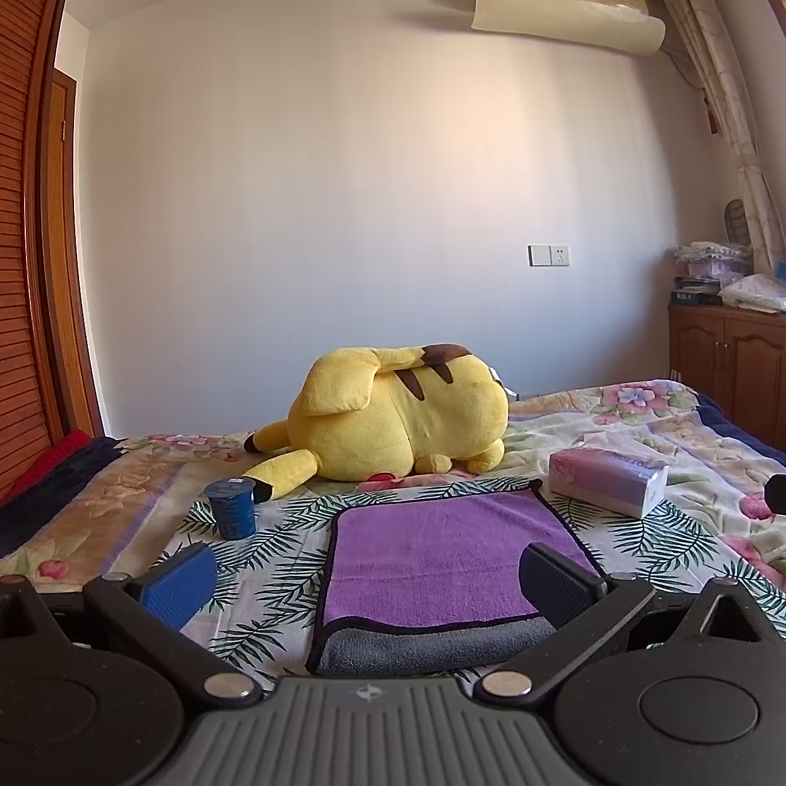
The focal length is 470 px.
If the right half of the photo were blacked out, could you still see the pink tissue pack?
no
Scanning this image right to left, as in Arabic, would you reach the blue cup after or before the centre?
after
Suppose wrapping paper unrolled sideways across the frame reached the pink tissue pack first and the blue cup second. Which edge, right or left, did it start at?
right
